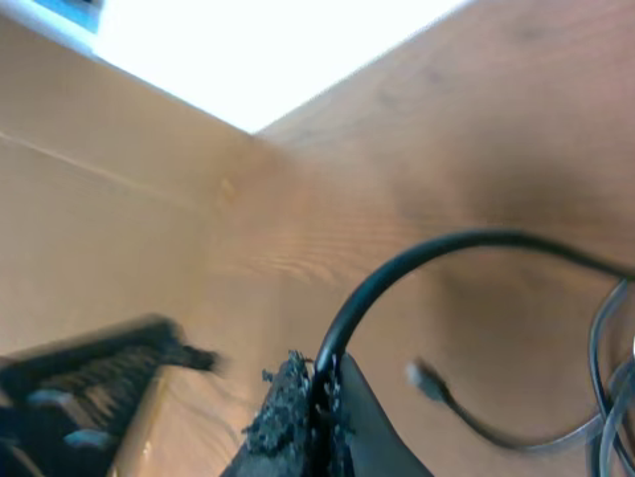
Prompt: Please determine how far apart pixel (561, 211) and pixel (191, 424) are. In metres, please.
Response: ~0.664 metres

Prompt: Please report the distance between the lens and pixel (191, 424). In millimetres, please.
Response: Its depth is about 729 millimetres.

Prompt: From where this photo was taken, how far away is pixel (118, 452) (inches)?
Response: 6.4 inches or so.

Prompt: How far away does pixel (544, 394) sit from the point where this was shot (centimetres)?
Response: I'd estimate 28.7 centimetres.

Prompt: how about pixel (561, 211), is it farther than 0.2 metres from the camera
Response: Yes.

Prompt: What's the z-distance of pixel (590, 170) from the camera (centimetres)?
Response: Estimated at 31.1 centimetres.

